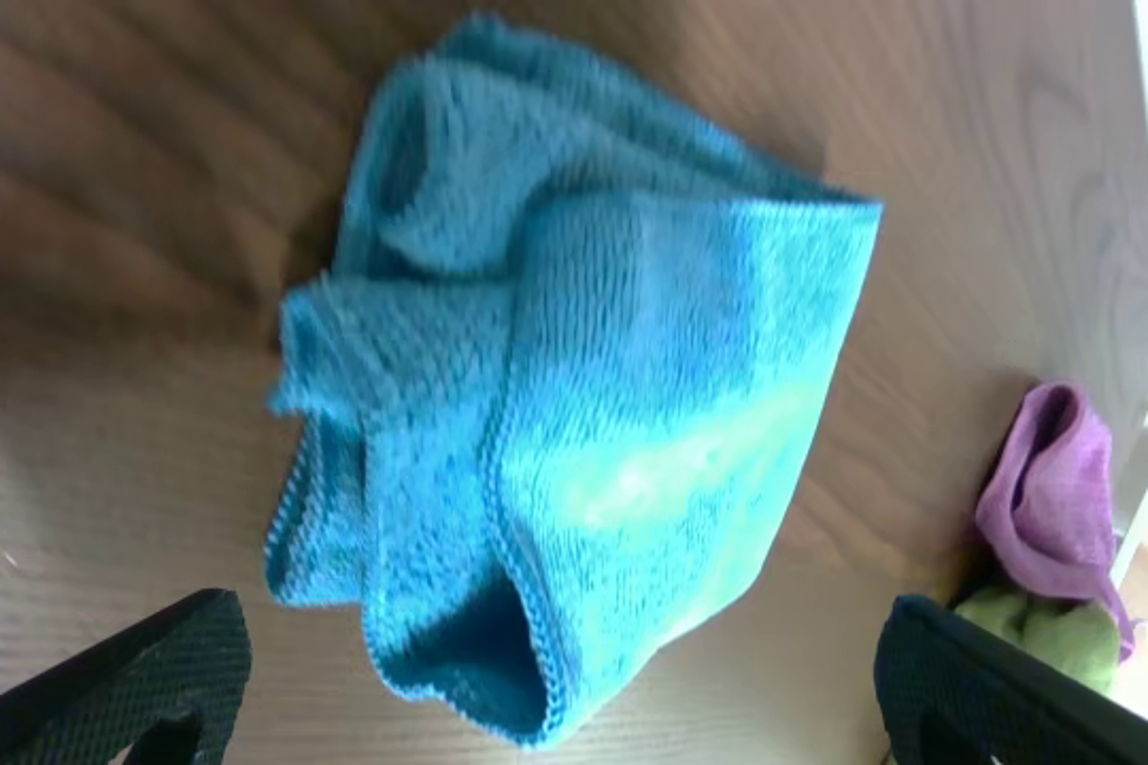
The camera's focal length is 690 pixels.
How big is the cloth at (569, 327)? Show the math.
Actual size ≈ 15.5 cm
Opposite edges: (404, 697), (671, 100)
Size in the image = sqrt((671 - 404)^2 + (697 - 100)^2) = 654 px
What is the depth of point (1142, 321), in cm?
63.7
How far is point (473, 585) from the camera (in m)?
0.15
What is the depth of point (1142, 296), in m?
0.61
